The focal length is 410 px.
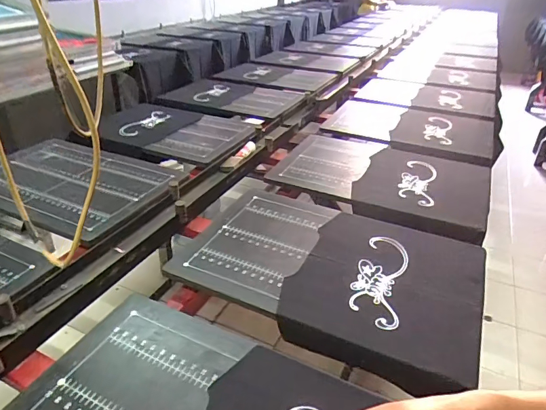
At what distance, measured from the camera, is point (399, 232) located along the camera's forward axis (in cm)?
101.1

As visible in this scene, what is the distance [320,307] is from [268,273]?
137 mm

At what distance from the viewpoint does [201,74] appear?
280.5 cm

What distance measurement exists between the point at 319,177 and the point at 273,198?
198mm

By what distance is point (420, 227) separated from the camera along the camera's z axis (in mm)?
1051

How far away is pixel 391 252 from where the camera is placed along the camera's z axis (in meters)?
0.943

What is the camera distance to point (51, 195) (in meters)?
1.165

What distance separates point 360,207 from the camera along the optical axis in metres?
1.127

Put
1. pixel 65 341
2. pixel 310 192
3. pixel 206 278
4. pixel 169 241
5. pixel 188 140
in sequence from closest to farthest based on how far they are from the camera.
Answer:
pixel 65 341 < pixel 206 278 < pixel 169 241 < pixel 310 192 < pixel 188 140

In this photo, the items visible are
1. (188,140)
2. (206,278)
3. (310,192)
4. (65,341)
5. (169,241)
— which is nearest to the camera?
(65,341)

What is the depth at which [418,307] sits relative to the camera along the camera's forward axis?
31.42 inches

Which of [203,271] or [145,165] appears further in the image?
[145,165]

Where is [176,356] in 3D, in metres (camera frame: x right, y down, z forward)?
(-0.160, 0.248, 0.666)

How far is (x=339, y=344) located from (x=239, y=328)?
187 millimetres

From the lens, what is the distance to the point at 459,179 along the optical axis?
1.305 m

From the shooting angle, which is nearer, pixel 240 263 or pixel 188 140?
pixel 240 263

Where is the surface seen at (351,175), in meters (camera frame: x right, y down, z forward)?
(0.249, -0.094, 1.315)

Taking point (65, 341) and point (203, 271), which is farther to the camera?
point (203, 271)

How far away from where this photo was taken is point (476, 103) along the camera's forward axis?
6.941ft

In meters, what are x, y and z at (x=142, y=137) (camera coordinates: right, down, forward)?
(-0.508, -0.262, 1.566)

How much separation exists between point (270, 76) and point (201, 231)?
1.861 metres

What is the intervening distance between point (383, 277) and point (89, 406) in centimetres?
58.7

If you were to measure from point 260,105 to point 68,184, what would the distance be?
3.335 ft
